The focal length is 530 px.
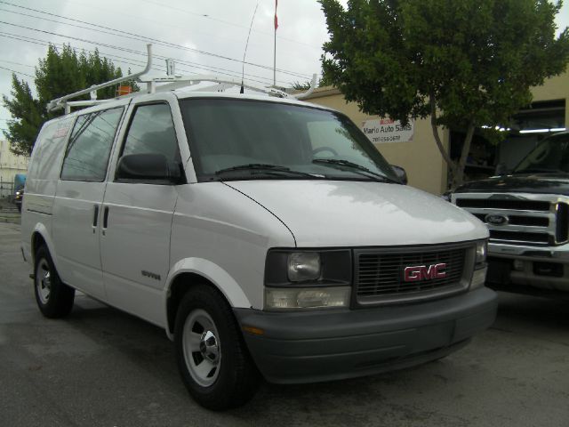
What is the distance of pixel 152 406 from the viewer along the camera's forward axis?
11.0 ft

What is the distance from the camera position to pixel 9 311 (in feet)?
19.1

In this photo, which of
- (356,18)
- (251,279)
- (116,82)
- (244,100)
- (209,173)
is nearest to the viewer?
(251,279)

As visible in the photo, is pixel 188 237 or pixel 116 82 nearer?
pixel 188 237

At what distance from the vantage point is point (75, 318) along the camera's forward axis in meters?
5.62

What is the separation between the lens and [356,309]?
2896 millimetres

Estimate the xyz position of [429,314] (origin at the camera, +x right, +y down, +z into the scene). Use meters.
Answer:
(0.83, 0.58, 3.06)

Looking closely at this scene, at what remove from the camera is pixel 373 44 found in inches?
323

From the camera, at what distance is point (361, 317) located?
2863mm

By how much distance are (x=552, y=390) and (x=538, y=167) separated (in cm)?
338

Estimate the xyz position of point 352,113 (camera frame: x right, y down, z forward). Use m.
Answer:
(1.86, -2.74, 14.62)

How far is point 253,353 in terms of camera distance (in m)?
2.79

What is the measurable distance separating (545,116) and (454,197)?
24.7ft

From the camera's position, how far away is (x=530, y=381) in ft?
13.0

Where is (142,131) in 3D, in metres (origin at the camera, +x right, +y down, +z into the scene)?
(-1.10, -0.64, 4.12)

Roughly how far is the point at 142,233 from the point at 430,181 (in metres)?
10.3

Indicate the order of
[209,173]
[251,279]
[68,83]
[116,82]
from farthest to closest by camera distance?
[68,83] > [116,82] > [209,173] > [251,279]

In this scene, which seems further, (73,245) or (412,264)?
(73,245)

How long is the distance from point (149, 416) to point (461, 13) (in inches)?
255

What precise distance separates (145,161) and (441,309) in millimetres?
2044

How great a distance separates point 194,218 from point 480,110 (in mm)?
5731

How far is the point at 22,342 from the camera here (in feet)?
15.4

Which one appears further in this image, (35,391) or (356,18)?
(356,18)
